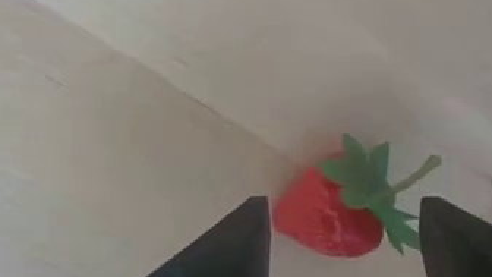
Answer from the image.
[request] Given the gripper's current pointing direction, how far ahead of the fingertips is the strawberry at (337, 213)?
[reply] About 0.031 m.
